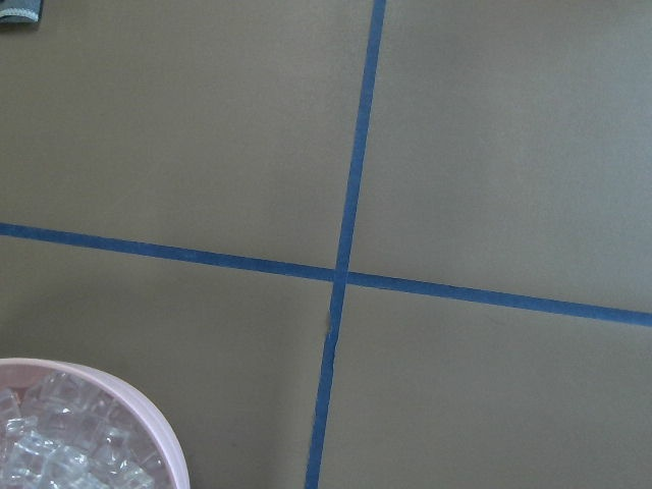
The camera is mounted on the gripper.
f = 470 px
**Question:** The spot at pixel 17,302 is how far from the camera (centimeters)?
**Answer:** 37.4 cm

**Question:** Is the spot at pixel 7,448 in excess of 20 cm from the lens?
**Answer:** yes

**Question:** How far does the spot at pixel 117,415 lie from the point of view of this shot (centimeters)?
**Answer:** 31.3 cm

**Question:** Any idea how far the spot at pixel 7,448 is from the spot at pixel 17,302 (centimeters)?
**Answer:** 11.5 cm

**Question:** What distance separates the spot at pixel 16,17 from the camera (centimeters)?
**Answer:** 38.8 cm

**Question:** Along the viewing direction, how far away is the spot at pixel 300,198 (centimeters)?
**Answer:** 37.9 cm

**Question:** From where this photo was taken, how far away is the spot at pixel 73,413 (centimeters)?
**Answer:** 30.9 cm

